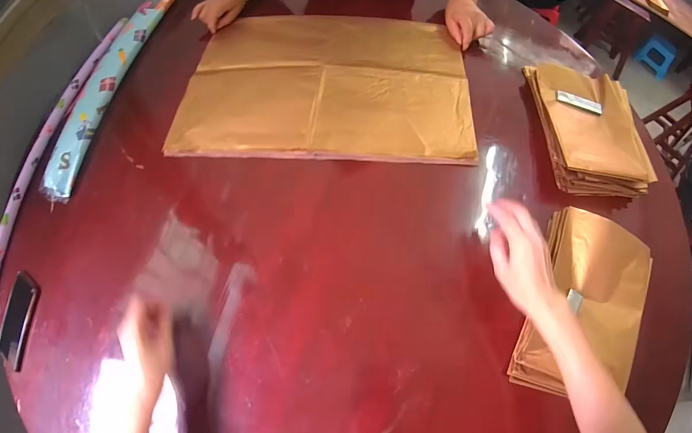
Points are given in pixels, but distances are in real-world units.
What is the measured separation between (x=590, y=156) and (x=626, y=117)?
0.520ft

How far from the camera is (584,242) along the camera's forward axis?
0.435 meters

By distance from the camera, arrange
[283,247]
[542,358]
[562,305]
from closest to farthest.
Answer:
1. [562,305]
2. [542,358]
3. [283,247]

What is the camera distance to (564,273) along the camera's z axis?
0.433 metres

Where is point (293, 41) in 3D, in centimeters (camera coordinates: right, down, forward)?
(-11.0, -32.1, 61.3)

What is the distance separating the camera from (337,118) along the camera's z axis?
0.545 meters

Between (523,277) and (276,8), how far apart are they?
80.2 centimetres

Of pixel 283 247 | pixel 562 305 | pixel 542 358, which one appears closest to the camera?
pixel 562 305

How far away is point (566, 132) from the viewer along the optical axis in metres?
0.496

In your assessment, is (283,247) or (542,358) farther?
(283,247)

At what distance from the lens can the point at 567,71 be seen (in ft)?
1.818

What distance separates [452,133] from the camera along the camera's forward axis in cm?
53.5

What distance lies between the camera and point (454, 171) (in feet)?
1.700

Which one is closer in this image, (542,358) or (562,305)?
(562,305)

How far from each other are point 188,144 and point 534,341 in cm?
57.3

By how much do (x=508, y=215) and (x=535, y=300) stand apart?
4.19 inches

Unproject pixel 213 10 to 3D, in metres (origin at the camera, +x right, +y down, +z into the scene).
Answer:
(-0.298, -0.415, 0.628)

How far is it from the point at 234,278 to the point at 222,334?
0.073 m

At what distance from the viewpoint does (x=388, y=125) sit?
538 mm

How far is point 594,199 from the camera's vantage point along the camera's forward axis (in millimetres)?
523

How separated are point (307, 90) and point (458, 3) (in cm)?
36.9

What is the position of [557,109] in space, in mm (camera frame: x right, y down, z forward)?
(359, -188, 527)
